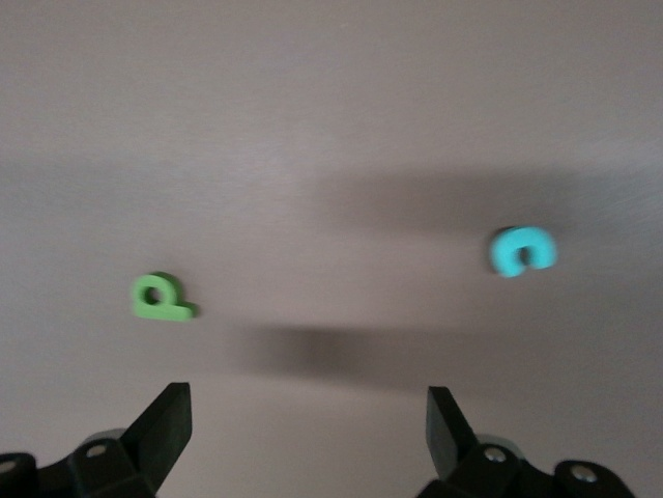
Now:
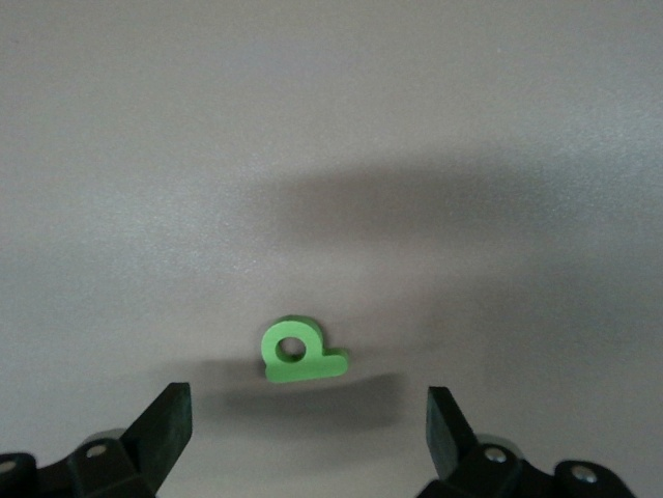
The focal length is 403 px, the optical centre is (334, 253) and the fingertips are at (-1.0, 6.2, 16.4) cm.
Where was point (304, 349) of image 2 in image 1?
[163, 298]
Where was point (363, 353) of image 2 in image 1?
[206, 309]
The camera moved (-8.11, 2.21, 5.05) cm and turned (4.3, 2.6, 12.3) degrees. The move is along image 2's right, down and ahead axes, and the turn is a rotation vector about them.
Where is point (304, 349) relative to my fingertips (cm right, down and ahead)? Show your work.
Match in image 1: (163, 298)
Lens distortion: small
Corrected for the turn = (163, 298) rotated by (-4.3, -2.6, -12.3) degrees = (156, 369)
Disparity in x = 156 - 304 = -148 px
Pixels from centre = 156 - 334 = -178 px
Depth = (focal length * move right - pixels from centre * move ahead) / disparity = (403 * (-8.11) - (-178) * 5.05) / (-148) = (-3268.33 - (-898.9)) / (-148) = -2369.43 / (-148) = 16.0 cm
Right of the camera = (x - centre x) * depth / focal length = (304 - 334) * 16.0 / 403 = -1.2 cm
Down from the camera = (y - centre y) * depth / focal length = (349 - 253) * 16.0 / 403 = 3.8 cm
From the fingertips = (right, down, depth) - fingertips = (-1.2, 3.8, 16.0) - (-1.0, 6.2, 16.4) = (-0.2, -2.4, -0.4) cm
Between the fingers? no
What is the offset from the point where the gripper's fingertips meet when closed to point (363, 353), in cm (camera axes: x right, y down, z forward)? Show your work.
Match in image 1: (206, 309)
Lens distortion: small
Corrected for the turn = (206, 309) rotated by (-4.3, -2.6, -12.3) degrees = (202, 370)
Disparity in x = 202 - 363 = -161 px
Pixels from centre = 202 - 334 = -132 px
Depth = (focal length * move right - pixels from centre * move ahead) / disparity = (403 * (-8.11) - (-132) * 5.05) / (-161) = (-3268.33 - (-666.6)) / (-161) = -2601.73 / (-161) = 16.2 cm
Right of the camera = (x - centre x) * depth / focal length = (363 - 334) * 16.2 / 403 = 1.2 cm
Down from the camera = (y - centre y) * depth / focal length = (353 - 253) * 16.2 / 403 = 4.0 cm
From the fingertips = (right, down, depth) - fingertips = (1.2, 4.0, 16.2) - (-1.0, 6.2, 16.4) = (2.2, -2.2, -0.2) cm
Between the fingers? no
